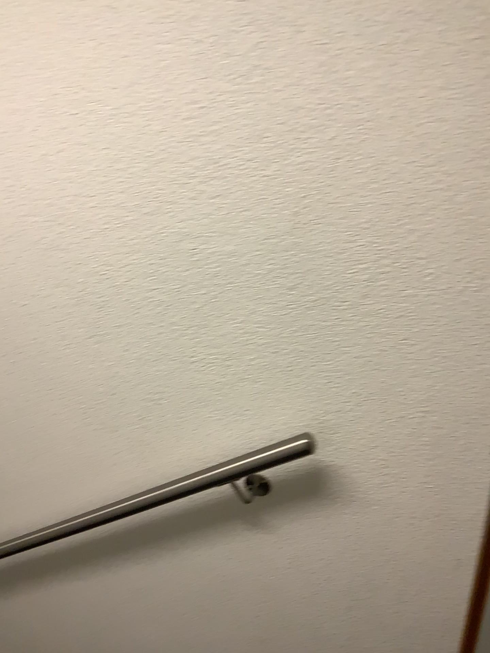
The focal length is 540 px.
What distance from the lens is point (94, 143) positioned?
1010 mm

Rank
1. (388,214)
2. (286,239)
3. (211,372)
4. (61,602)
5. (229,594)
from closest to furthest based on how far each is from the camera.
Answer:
(388,214) → (286,239) → (211,372) → (229,594) → (61,602)

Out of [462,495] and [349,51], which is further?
[462,495]

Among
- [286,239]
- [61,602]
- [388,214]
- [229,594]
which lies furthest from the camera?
[61,602]

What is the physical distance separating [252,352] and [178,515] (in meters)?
0.49

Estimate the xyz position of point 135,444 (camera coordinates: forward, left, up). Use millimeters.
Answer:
(1238, 248, -284)

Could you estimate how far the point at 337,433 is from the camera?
107 centimetres

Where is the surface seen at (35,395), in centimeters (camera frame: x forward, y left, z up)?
(127, 49, -18)

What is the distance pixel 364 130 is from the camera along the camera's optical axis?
0.84m

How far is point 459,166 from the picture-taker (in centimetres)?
83

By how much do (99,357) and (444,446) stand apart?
2.37ft

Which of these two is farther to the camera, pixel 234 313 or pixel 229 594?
pixel 229 594

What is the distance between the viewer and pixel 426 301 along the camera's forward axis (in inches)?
36.3

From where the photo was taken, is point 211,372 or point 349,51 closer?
point 349,51

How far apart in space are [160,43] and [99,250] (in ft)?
1.31

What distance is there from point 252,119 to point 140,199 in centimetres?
27

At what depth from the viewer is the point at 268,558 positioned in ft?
4.09

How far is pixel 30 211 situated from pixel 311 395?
67 cm

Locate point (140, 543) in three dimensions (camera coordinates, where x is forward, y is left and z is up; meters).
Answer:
(1.37, 0.26, -0.56)

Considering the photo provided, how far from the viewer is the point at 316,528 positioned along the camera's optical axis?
1.17m

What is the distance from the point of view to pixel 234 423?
1.15 metres

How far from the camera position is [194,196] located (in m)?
0.98

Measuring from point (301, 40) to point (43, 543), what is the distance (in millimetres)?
1380
